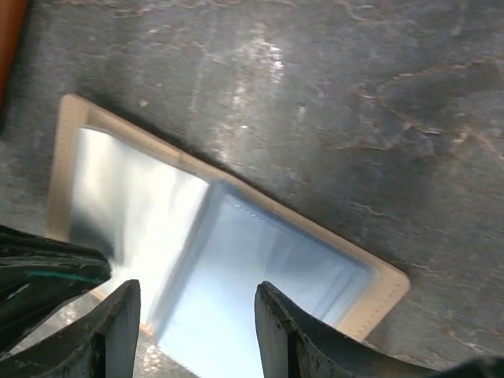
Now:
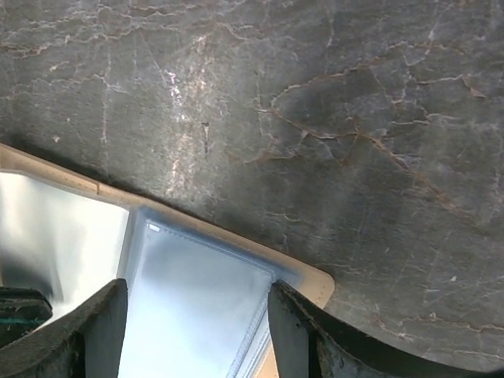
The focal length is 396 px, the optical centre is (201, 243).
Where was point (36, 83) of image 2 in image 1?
[133, 44]
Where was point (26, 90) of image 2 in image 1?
[121, 51]
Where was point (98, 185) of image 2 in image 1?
[180, 154]
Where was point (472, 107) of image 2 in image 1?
out of view
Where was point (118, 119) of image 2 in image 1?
[211, 90]
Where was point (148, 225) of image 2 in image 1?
[225, 200]
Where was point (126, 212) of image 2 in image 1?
[205, 184]
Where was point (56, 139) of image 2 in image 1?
[143, 104]
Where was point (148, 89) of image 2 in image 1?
[248, 62]
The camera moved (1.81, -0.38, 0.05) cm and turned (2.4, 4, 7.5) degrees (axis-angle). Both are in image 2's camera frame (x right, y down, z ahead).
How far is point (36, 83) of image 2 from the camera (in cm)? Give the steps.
In image 1: (133, 44)
Lens distortion: small
Without the rotation = (133, 44) rotated by (-2.4, -4, -7.5) degrees = (81, 73)
Disparity in x = 81 - 36 = 45 px
Pixels from centre = 81 - 201 = -120 px
Depth = (focal length * move right - pixels from centre * move ahead) / disparity = (396 * 1.81 - (-120) * 0.05) / 45 = (716.76 - (-6)) / 45 = 722.76 / 45 = 16.1 cm
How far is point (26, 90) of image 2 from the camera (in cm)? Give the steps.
In image 1: (121, 51)
Lens distortion: small
Without the rotation = (121, 51) rotated by (-2.4, -4, -7.5) degrees = (70, 81)
Disparity in x = 70 - 26 = 44 px
Pixels from centre = 70 - 201 = -131 px
Depth = (focal length * move right - pixels from centre * move ahead) / disparity = (396 * 1.81 - (-131) * 0.05) / 44 = (716.76 - (-6.55)) / 44 = 723.31 / 44 = 16.4 cm
